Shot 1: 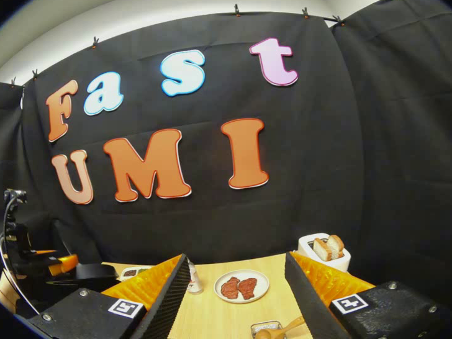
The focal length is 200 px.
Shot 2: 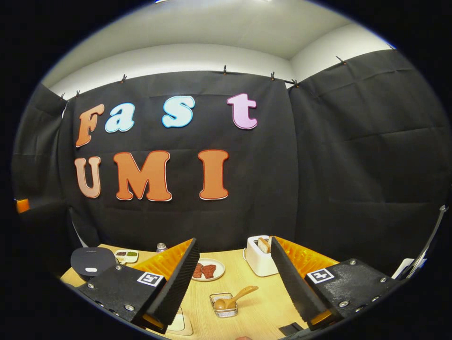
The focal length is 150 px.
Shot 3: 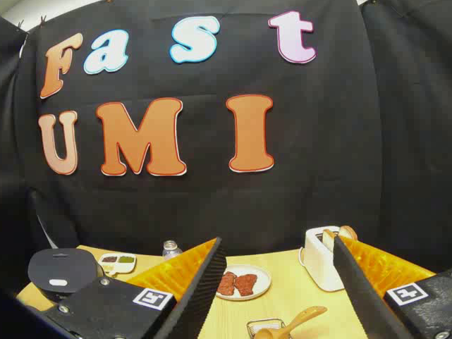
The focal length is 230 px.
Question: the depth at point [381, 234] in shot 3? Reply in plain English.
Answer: The camera is separated from point [381, 234] in shot 3 by 80.7 cm.

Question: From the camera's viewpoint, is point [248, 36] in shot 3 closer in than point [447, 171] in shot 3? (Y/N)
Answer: N

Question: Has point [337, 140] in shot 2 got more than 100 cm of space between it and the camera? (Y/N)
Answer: N

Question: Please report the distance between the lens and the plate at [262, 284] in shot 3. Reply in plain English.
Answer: The image puts the plate at [262, 284] in shot 3 at a depth of 62.2 cm.

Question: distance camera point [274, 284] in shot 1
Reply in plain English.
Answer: From the lens, point [274, 284] in shot 1 is about 61.3 cm away.

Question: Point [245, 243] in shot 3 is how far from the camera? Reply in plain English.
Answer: In camera coordinates, point [245, 243] in shot 3 has a depth of 89.2 cm.

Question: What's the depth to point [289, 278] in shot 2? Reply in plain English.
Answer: From the lens, point [289, 278] in shot 2 is about 7.5 cm away.

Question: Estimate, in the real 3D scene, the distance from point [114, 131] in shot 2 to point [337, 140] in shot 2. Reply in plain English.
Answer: Point [337, 140] in shot 2 lies at a distance from point [114, 131] in shot 2 of about 132.5 cm.

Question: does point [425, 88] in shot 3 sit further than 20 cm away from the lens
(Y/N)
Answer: Y

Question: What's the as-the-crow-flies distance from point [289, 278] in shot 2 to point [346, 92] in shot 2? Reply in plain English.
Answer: The real-world distance between point [289, 278] in shot 2 and point [346, 92] in shot 2 is approximately 99.2 cm.

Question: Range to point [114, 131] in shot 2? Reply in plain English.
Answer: The distance from the camera to point [114, 131] in shot 2 is 71.9 cm.

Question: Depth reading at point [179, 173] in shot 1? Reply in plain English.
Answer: Point [179, 173] in shot 1 sits 79.5 cm from the camera.

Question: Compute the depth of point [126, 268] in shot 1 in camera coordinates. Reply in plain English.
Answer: Relative to the camera, point [126, 268] in shot 1 sits at a depth of 77.2 cm.

